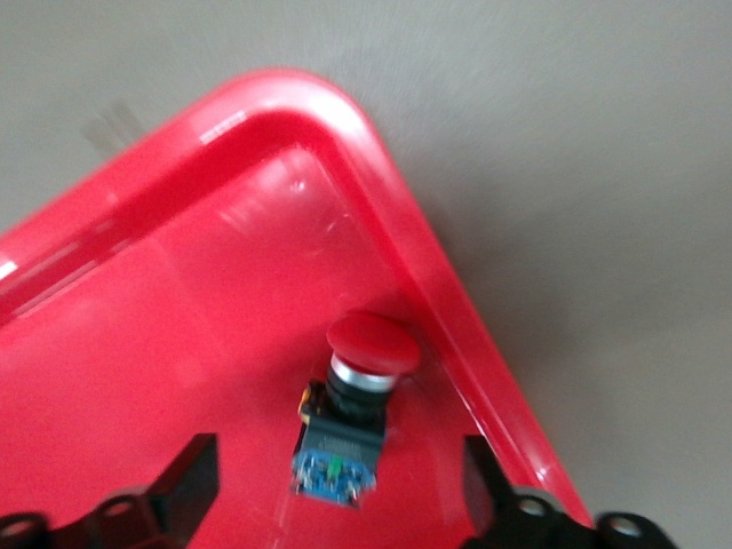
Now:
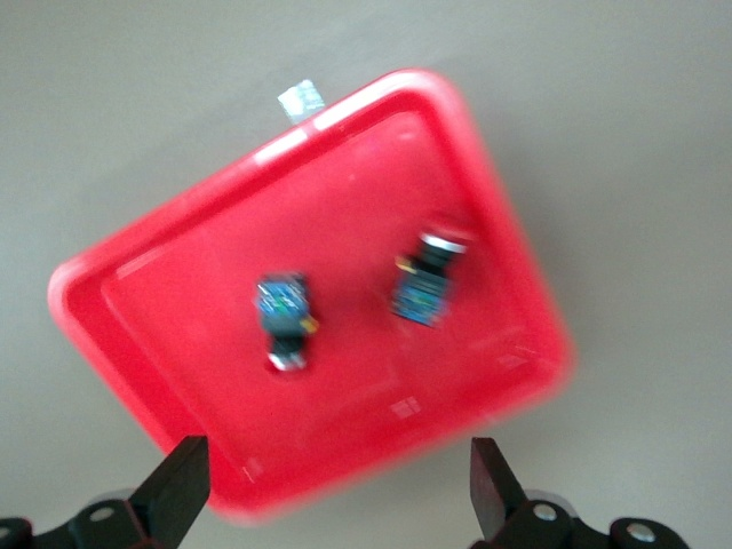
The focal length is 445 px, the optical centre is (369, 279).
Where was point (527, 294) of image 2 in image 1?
[521, 454]
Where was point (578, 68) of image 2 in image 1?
[596, 62]
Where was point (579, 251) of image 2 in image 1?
[608, 369]
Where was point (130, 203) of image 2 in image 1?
out of view
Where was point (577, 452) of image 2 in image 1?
out of view
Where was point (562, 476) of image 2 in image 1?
out of view
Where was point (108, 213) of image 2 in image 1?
out of view
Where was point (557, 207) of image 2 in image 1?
[568, 300]
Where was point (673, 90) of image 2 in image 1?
out of view
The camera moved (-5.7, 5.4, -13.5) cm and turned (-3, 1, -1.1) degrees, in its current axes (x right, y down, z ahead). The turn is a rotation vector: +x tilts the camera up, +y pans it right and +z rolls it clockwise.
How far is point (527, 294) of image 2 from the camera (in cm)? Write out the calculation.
Match in image 1: (521, 454)
Lens distortion: small
Without the rotation = (521, 454) rotated by (3, -1, 1.1) degrees = (507, 429)
Parallax in y = 429 - 294 = 135 px
Pixels from centre = 429 - 279 = 150 px
Depth = (focal length * move down - pixels from centre * move ahead) / parallax = (445 * 5.4 - 150 * (-13.5)) / 135 = (2403 - (-2025)) / 135 = 4428 / 135 = 32.8 cm
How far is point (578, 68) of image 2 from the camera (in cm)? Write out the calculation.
Match in image 1: (596, 62)
Lens distortion: small
Without the rotation = (596, 62) rotated by (3, -1, 1.1) degrees = (597, 39)
Parallax in y = 39 - 68 = -29 px
Pixels from centre = 39 - 279 = -240 px
Depth = (focal length * move down - pixels from centre * move ahead) / parallax = (445 * 5.4 - (-240) * (-13.5)) / (-29) = (2403 - 3240) / (-29) = -837 / (-29) = 28.9 cm
